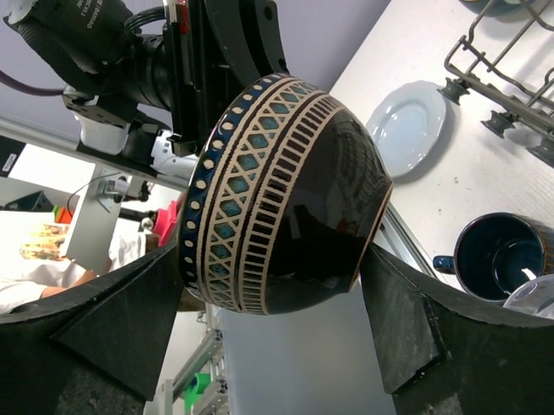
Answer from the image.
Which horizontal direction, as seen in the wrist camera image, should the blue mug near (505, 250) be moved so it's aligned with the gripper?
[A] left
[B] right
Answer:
[A]
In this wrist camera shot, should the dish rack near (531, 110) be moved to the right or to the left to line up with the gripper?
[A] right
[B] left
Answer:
[B]
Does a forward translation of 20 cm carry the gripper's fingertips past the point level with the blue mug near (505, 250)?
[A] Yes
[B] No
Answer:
[A]
